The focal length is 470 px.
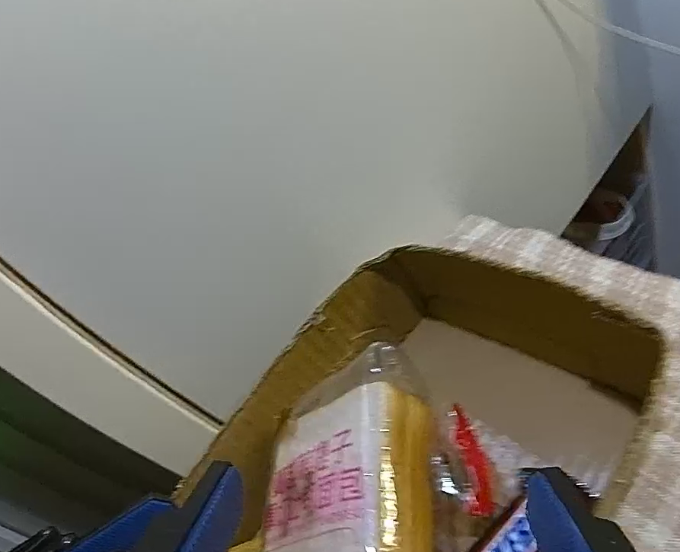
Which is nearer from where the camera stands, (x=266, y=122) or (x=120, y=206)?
(x=120, y=206)

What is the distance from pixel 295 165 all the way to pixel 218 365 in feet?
0.408

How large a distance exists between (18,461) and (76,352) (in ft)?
0.707

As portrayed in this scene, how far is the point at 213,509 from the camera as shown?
0.089m

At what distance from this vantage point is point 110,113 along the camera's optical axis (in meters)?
0.199

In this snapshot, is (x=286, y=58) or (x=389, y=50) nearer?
(x=286, y=58)

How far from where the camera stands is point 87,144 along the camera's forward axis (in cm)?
19.7

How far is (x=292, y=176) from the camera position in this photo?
10.52 inches

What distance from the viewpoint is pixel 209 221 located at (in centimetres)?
24.6

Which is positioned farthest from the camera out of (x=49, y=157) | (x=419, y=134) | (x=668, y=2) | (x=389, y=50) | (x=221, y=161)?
(x=668, y=2)

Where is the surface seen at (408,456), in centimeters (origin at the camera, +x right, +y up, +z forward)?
(2.5, -6.7, 16.5)

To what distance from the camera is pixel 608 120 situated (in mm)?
447

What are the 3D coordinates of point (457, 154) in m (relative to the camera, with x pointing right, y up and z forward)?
(0.085, 0.093, 0.335)

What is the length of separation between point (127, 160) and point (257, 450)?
0.544 ft

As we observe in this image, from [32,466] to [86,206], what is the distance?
27.1 centimetres

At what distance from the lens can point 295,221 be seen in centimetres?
27.7

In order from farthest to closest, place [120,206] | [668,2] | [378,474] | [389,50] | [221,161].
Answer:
[668,2] → [389,50] → [221,161] → [120,206] → [378,474]

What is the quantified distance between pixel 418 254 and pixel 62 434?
0.324 meters

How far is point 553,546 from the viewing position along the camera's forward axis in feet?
0.264

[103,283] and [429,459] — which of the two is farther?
[103,283]

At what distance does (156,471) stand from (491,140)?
41.1cm

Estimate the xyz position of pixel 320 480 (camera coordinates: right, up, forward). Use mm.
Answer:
(-9, -80, 173)

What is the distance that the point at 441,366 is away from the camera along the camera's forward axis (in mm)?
255
